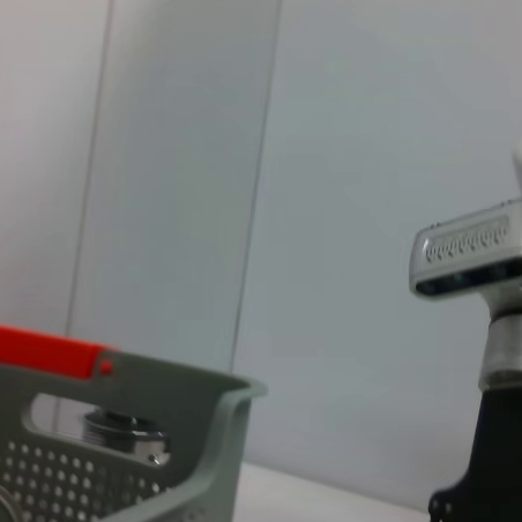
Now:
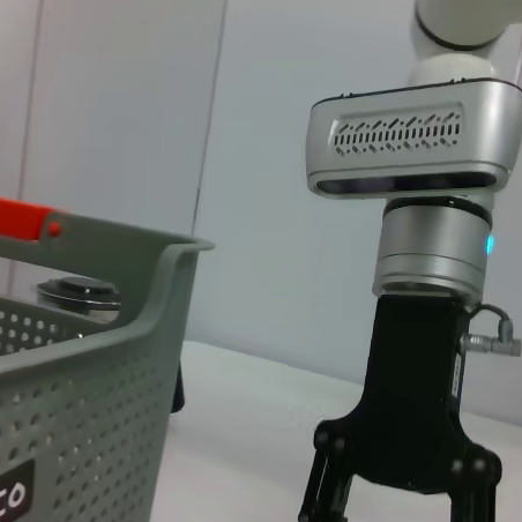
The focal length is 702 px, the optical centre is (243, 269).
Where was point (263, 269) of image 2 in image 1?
[307, 387]
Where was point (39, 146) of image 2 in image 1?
[89, 274]
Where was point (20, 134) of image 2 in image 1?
[71, 265]
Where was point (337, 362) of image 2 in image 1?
[387, 486]
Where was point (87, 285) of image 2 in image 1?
[133, 415]
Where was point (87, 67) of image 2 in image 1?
[135, 197]
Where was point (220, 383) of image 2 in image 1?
[265, 512]
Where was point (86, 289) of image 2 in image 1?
[132, 419]
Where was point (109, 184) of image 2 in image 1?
[153, 306]
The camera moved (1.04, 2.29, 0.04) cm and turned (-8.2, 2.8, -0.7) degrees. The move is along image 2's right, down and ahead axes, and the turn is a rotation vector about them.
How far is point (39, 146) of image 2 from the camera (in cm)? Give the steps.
In image 1: (89, 274)
Lens distortion: small
With the camera's turn undone = (89, 274) rotated by (8.2, -2.8, 0.7) degrees = (51, 170)
Disparity in y = 170 - 146 = 24 px
Pixels from centre = 170 - 269 = -99 px
Depth = (focal length × move down - pixels from centre × move ahead) / disparity = (702 × 2.29 - (-99) × 0.04) / 24 = (1607.58 - (-3.96)) / 24 = 1611.54 / 24 = 67.1 cm
